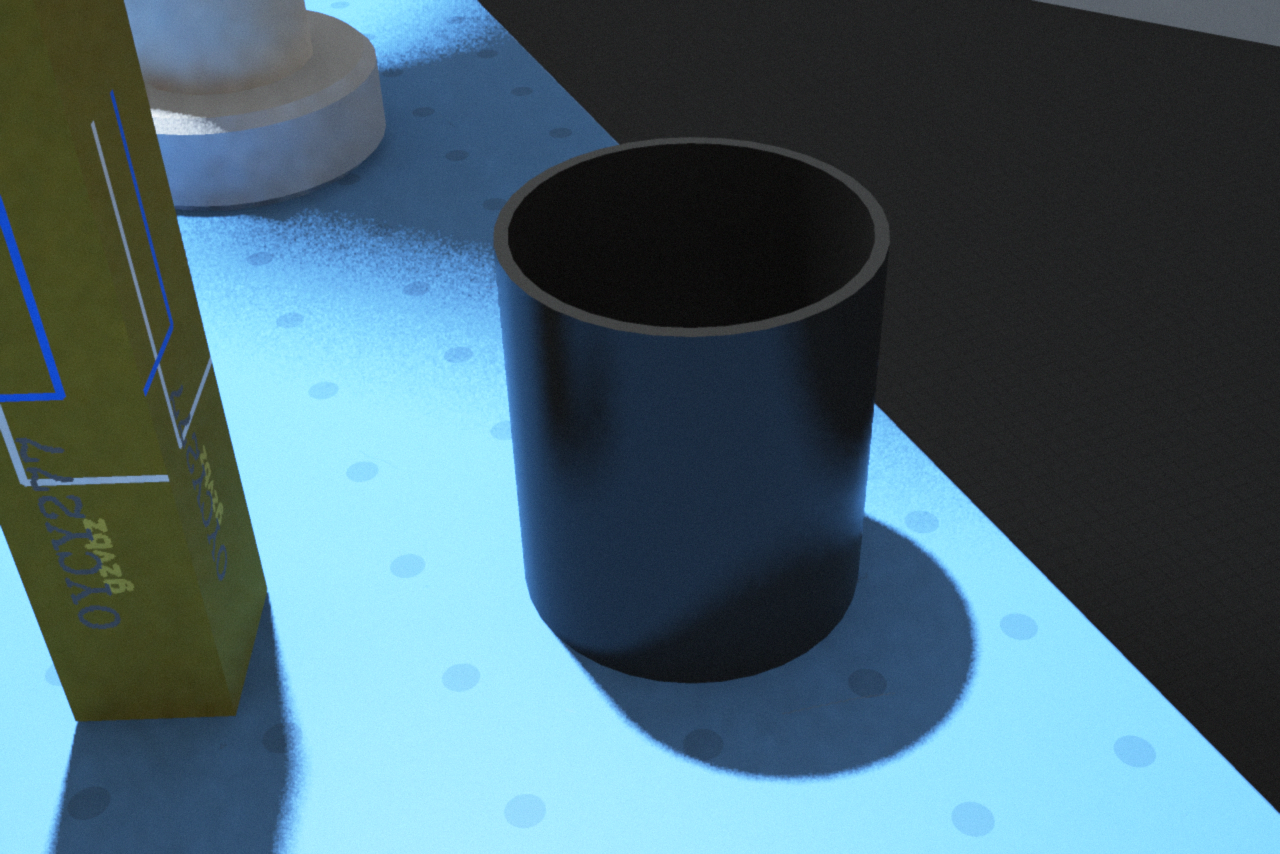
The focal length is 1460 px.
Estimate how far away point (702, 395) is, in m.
0.281
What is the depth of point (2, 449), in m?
0.277
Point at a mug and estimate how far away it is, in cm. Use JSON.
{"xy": [691, 432], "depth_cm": 28.6}
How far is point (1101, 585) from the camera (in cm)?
149.6
